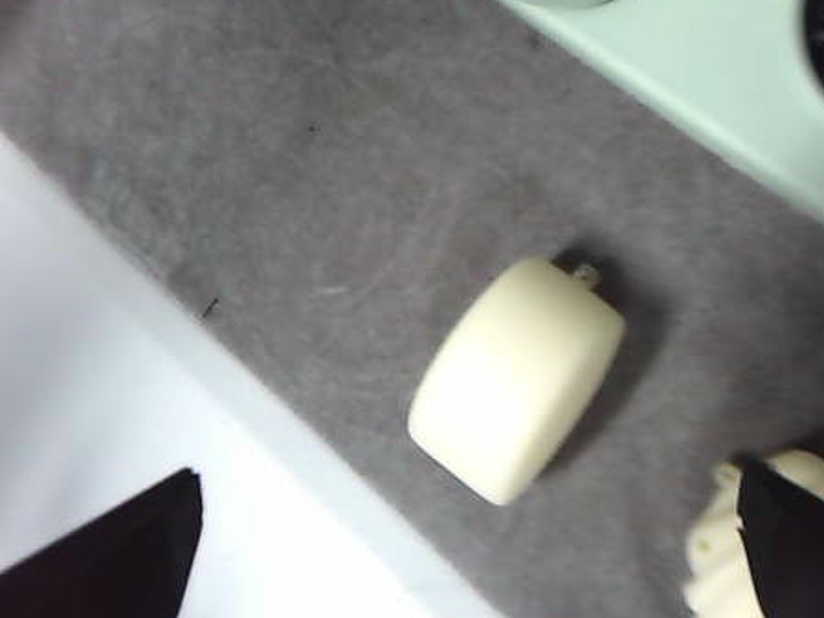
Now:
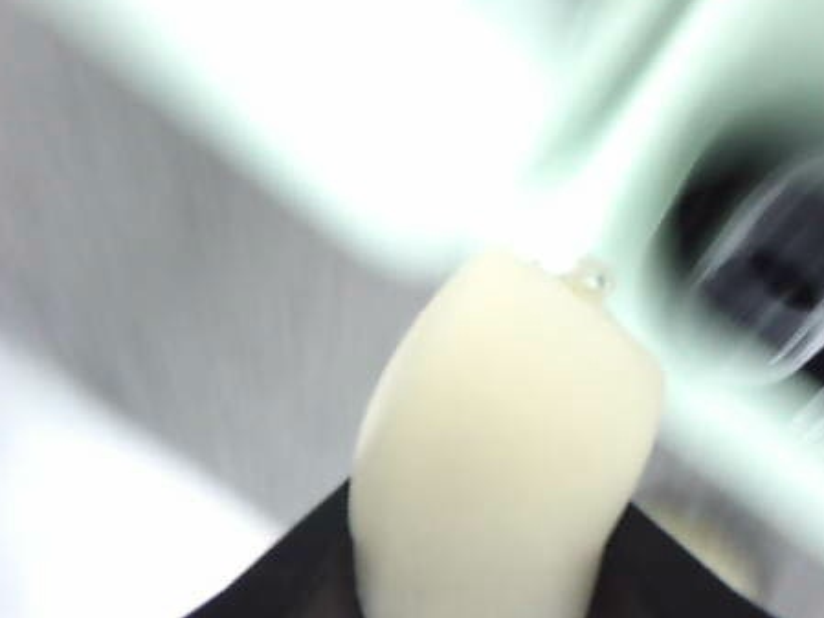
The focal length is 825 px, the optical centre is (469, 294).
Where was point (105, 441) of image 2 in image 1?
[209, 366]
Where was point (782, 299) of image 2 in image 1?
out of view
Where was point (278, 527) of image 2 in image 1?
[360, 474]
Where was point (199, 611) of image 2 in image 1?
on the gripper
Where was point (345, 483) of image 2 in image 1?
on the gripper
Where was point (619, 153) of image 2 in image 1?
out of view
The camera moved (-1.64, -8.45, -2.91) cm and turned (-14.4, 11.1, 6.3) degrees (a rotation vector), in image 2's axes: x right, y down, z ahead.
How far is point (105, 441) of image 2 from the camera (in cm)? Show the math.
Match in image 1: (209, 366)
Lens distortion: small
With the camera's turn undone = (209, 366) rotated by (14.4, -11.1, -6.3) degrees = (16, 195)
Shift in y = 195 - 441 = -246 px
Pixels from centre = 195 - 294 = -99 px
Depth = (focal length * move down - pixels from centre * move ahead) / shift = (825 * (-8.45) - (-99) * (-2.91)) / (-246) = (-6971.25 - 288.09) / (-246) = -7259.34 / (-246) = 29.5 cm
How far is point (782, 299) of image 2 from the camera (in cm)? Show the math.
Match in image 1: out of view, so can't triangulate
Depth by eye ~ 16.1 cm
